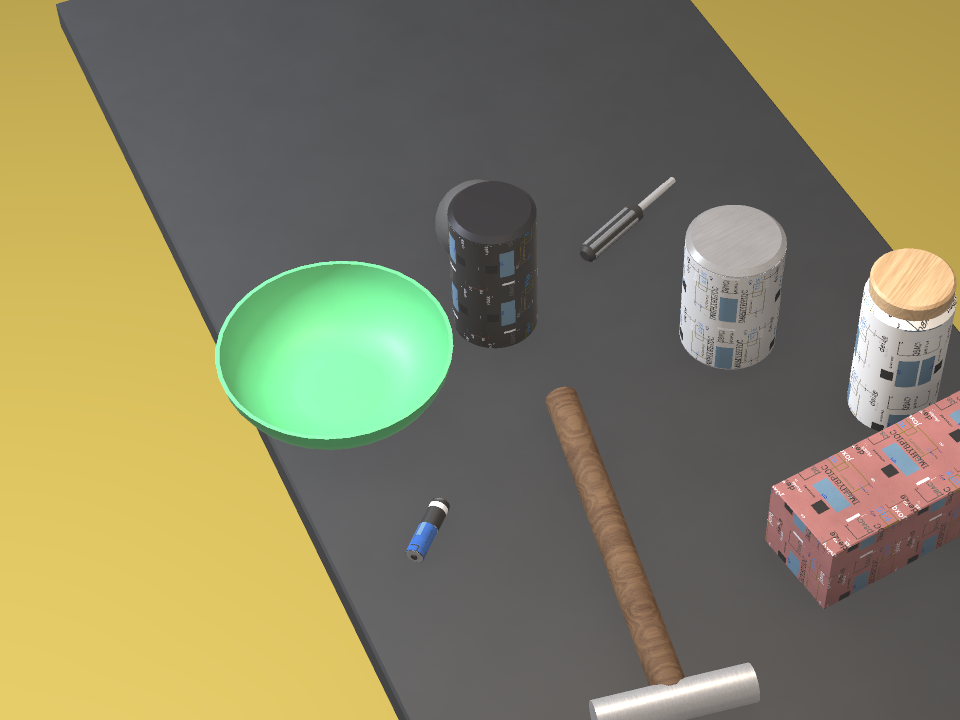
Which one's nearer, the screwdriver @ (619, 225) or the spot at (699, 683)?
the spot at (699, 683)
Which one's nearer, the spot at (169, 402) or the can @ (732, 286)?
the can @ (732, 286)
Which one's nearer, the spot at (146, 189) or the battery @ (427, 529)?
the battery @ (427, 529)
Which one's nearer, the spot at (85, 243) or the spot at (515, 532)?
the spot at (515, 532)
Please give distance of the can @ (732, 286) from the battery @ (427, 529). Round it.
0.3 meters
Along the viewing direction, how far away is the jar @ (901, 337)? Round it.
1.5 meters
